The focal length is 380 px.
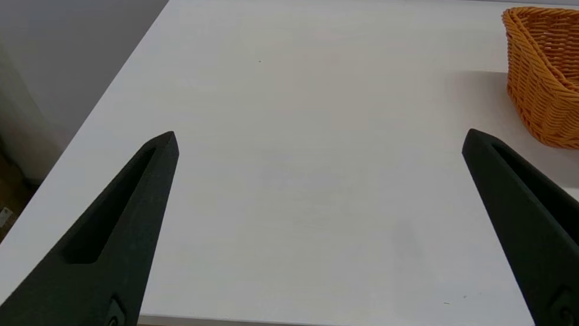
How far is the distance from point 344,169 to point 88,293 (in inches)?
12.55

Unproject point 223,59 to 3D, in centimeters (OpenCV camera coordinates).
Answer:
(-8.7, -13.8, 50.8)

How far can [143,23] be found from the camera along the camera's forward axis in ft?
2.462

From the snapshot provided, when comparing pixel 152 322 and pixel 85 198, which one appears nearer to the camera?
pixel 152 322

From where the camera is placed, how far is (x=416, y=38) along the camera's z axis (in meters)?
0.569

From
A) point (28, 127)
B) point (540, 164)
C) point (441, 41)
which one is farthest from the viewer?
point (28, 127)

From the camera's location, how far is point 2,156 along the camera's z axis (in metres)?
1.080

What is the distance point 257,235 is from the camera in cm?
31.6

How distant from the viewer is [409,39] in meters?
0.565

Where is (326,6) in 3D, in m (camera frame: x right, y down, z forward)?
(0.063, -0.261, 0.632)

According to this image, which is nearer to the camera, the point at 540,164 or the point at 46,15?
the point at 540,164

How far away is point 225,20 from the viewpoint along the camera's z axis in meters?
0.584

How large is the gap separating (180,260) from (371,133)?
233 mm

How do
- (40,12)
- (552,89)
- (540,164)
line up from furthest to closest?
(40,12) > (540,164) > (552,89)

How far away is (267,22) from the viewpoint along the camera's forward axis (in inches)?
23.07

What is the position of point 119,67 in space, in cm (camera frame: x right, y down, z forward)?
(-37.2, -21.1, 83.9)

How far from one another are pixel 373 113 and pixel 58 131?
2.908ft

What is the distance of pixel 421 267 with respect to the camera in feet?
0.984

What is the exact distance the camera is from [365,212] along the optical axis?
0.336 m

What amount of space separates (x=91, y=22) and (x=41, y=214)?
56.5cm

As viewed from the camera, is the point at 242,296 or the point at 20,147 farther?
the point at 20,147

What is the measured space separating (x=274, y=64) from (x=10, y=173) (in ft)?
3.356

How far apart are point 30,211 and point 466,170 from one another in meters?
0.401
